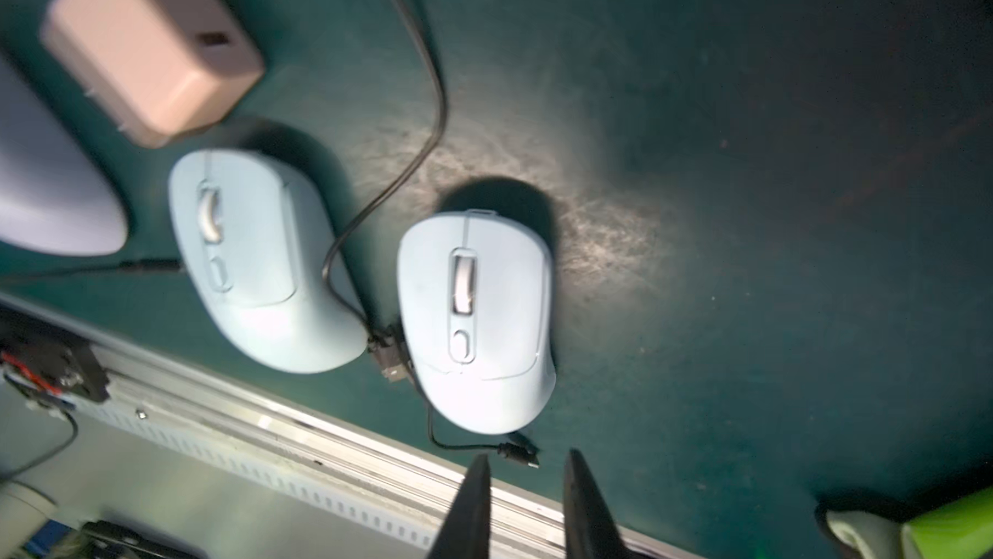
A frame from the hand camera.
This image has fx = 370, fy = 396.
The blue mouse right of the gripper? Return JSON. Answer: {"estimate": false}
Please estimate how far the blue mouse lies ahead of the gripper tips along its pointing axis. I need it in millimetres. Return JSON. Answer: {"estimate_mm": 45}
